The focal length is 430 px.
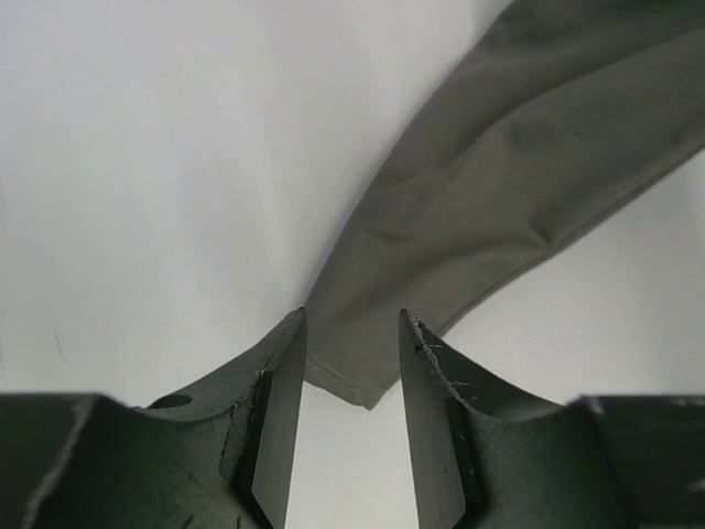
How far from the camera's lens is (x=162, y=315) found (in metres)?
0.355

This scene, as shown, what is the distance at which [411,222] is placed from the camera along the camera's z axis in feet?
1.137

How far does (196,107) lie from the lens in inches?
14.03

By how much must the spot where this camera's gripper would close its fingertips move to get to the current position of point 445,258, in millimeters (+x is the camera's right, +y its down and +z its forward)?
(73, -25, 195)

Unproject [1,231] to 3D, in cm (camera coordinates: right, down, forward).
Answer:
(-30.0, -3.0, 36.0)

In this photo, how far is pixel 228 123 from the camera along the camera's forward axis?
355mm

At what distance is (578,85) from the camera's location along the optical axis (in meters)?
0.334

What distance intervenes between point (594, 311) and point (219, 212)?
315 millimetres

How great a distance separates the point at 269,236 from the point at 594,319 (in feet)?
0.892

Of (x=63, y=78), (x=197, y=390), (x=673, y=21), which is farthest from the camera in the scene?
(x=63, y=78)

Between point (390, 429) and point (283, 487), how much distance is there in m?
0.258

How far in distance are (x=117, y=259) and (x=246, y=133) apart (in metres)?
0.150

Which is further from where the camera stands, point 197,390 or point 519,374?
point 519,374

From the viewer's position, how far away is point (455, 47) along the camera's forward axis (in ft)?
1.150

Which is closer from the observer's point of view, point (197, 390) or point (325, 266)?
point (197, 390)

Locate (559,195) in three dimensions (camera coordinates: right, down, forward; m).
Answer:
(0.160, -0.057, 0.339)

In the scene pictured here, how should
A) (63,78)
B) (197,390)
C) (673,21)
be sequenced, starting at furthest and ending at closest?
(63,78)
(673,21)
(197,390)

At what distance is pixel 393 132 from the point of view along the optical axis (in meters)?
0.352

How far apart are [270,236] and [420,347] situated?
10.38 inches

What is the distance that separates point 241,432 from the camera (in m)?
0.066

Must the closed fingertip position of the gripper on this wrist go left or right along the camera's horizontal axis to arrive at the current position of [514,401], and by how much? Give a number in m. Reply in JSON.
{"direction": "right", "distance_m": 0.029}

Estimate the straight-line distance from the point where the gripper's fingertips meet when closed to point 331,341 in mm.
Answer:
204

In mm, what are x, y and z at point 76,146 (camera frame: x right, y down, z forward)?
(-236, -103, 359)

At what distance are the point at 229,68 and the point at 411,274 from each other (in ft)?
0.747

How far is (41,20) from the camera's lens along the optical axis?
1.185ft

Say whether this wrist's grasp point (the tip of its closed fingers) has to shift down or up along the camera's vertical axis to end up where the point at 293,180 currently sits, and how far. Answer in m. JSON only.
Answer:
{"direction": "up", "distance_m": 0.090}
